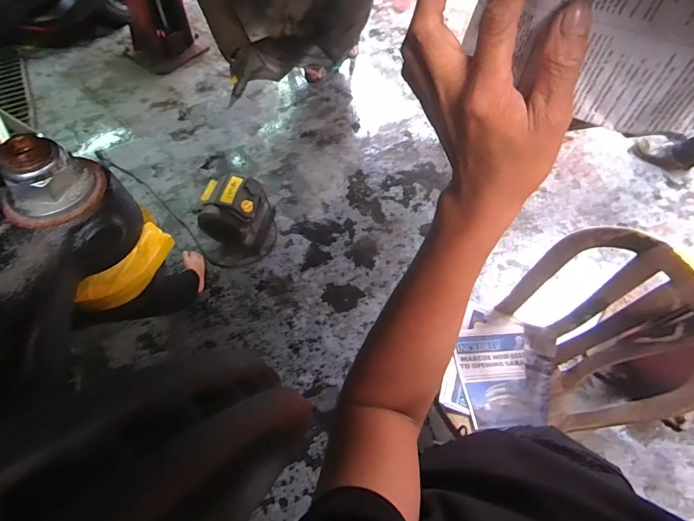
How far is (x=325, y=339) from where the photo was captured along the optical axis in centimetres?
168.7

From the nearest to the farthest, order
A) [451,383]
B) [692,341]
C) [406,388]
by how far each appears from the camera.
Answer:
1. [406,388]
2. [692,341]
3. [451,383]

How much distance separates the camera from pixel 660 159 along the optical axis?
2316 mm

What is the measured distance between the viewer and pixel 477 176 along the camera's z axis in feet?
0.925

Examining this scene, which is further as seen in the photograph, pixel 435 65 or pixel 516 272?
pixel 516 272

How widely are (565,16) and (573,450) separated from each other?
534 millimetres

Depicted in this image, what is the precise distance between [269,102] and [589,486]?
8.273 feet

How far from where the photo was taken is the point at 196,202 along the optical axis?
1993 millimetres

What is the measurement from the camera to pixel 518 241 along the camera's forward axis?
202.2 cm

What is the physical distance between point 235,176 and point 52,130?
135.1 centimetres

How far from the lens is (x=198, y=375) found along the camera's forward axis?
1.571m

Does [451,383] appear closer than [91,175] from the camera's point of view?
No

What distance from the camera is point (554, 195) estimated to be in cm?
219.9

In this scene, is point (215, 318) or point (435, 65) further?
point (215, 318)

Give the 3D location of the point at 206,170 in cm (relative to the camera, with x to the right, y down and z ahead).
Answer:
(-76.2, -48.7, 211.1)

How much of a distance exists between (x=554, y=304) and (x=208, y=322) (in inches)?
61.78

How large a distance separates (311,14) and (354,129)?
116.2 cm

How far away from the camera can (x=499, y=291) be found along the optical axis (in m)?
1.881

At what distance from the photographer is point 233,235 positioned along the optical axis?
71.15 inches

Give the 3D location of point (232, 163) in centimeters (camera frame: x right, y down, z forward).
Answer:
(-63.2, -52.9, 215.3)

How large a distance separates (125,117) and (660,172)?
3.026 meters

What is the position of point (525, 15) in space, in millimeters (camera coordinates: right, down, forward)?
(105, -145, 238)

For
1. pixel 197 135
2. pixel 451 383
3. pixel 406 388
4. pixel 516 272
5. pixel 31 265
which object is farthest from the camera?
pixel 197 135
